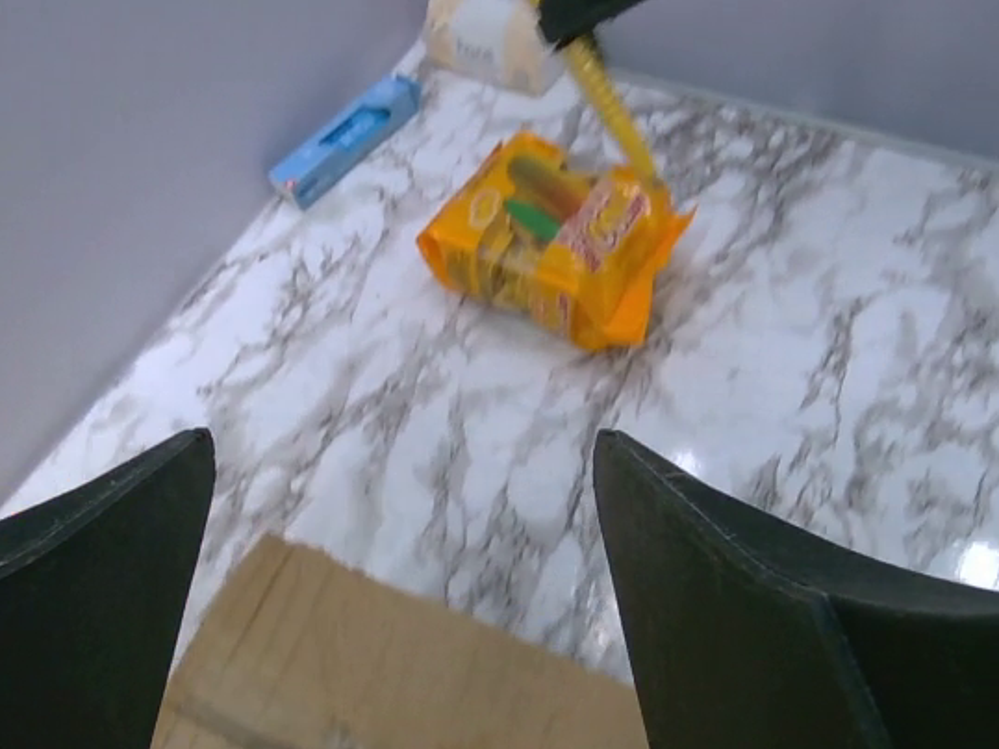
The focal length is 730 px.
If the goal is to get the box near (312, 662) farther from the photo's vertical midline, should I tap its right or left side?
right

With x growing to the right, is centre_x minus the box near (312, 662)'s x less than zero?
no

